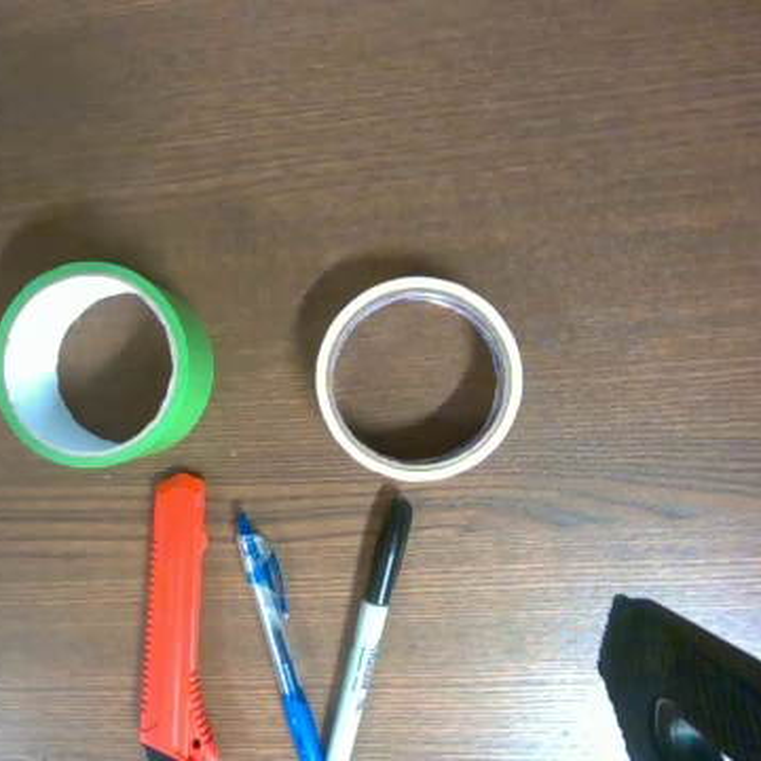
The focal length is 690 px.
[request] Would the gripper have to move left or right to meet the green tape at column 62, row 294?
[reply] Left.
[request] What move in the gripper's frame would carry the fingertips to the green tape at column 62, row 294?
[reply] 0.103 m left, 0.025 m down and 0.230 m forward.
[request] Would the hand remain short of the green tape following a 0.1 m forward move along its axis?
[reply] Yes.
